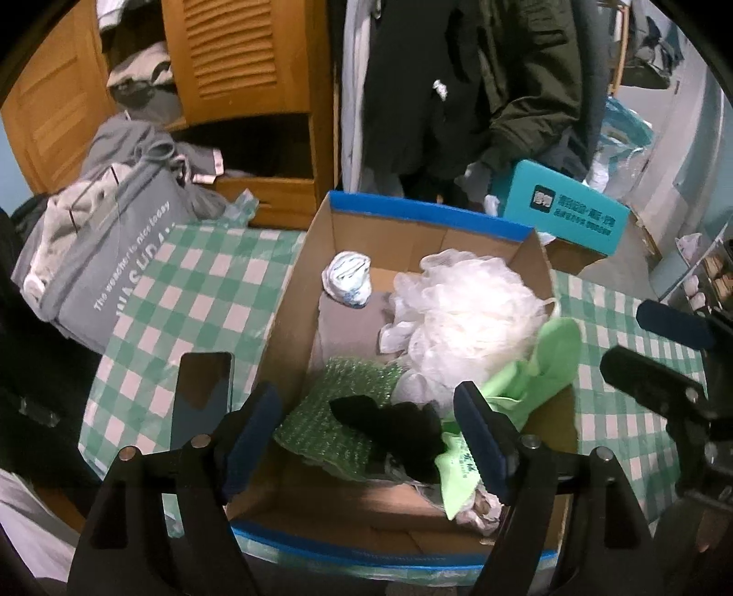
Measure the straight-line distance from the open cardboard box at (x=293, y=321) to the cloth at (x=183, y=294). The Euclidean distance from the open cardboard box at (x=293, y=321) to the cloth at (x=183, y=294) measures 22.4 cm.
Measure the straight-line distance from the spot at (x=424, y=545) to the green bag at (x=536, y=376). The Euclidean distance from the spot at (x=424, y=545) to the green bag at (x=536, y=376) measures 14.9 cm.
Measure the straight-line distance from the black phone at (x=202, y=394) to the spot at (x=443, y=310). The Euclidean distance from the black phone at (x=202, y=394) to the spot at (x=443, y=310) measures 26.9 cm.
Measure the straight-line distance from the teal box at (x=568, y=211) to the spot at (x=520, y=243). The Euclidean distance from the teal box at (x=568, y=211) to the spot at (x=520, y=243) measures 33.3 cm.
